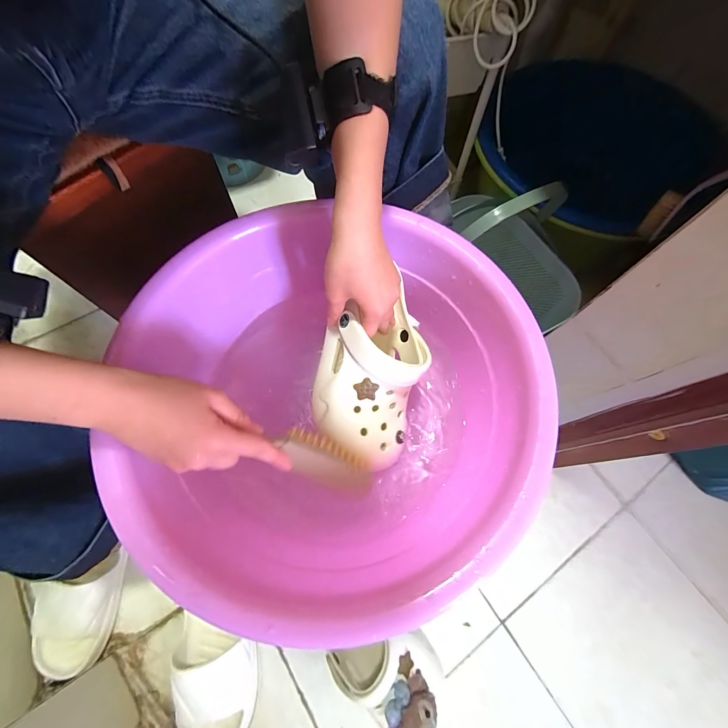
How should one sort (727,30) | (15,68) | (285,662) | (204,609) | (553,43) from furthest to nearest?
(553,43) → (727,30) → (285,662) → (15,68) → (204,609)

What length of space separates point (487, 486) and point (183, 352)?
353 millimetres

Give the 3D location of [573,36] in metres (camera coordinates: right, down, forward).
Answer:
(0.498, -0.782, 0.772)

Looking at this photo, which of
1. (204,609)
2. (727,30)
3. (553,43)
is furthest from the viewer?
(553,43)

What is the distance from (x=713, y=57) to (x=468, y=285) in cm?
71.6

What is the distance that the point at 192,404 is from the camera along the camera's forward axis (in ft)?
0.855

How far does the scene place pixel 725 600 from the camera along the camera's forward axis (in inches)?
21.08

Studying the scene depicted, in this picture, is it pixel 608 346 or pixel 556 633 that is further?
pixel 556 633

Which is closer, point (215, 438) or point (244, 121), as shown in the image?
point (215, 438)

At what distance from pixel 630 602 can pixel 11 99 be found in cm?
101.1

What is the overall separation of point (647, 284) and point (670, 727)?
0.636 m

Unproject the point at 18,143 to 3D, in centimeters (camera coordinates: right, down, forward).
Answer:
(-34.0, -21.7, 31.9)

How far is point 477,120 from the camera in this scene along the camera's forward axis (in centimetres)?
57.8

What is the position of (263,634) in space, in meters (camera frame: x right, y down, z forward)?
(-0.068, 0.183, 0.219)

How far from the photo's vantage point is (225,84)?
33.4 centimetres

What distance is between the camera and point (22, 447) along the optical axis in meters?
0.327

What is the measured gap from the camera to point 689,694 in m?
0.474

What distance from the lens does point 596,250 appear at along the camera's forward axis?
0.814 metres

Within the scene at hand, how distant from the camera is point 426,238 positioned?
14.46 inches

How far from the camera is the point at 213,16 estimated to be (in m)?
0.298

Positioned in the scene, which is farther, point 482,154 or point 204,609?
point 482,154

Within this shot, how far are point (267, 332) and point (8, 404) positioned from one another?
0.274 meters

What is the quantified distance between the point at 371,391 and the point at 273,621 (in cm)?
20.8
